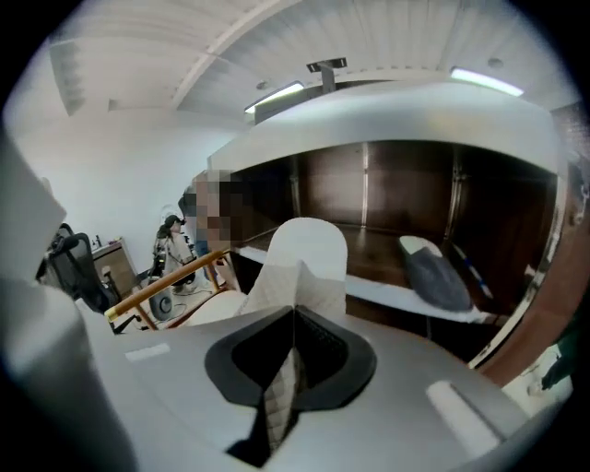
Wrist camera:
what depth is pixel (194, 165) at

I'd estimate 1.967 metres.

what is distance of pixel (312, 202) to the camera

It's 0.687 metres away.

Pixel (380, 126) — depth?

0.127 metres or so.

camera to pixel (367, 236) distance pls

It's roughly 0.450 metres from the lens.

